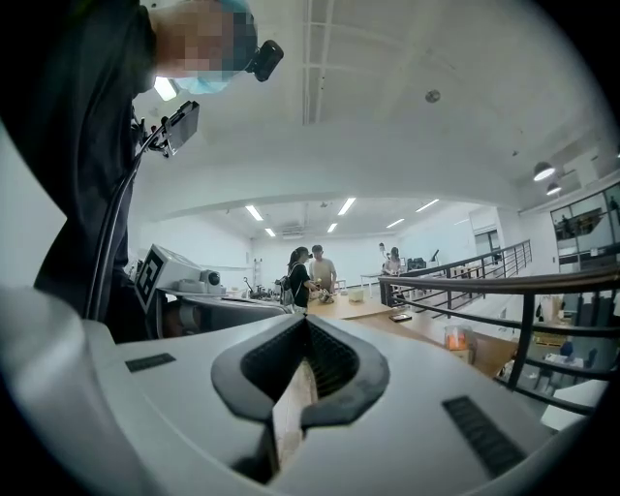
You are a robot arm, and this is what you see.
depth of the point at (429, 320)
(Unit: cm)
~82.7 cm

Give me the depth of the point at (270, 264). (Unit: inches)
~222.2 in

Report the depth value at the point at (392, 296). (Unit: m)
~1.567 m

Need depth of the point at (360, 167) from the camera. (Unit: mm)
~1912 mm

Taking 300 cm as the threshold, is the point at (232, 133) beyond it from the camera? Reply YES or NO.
NO

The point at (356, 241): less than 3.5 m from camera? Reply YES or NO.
NO

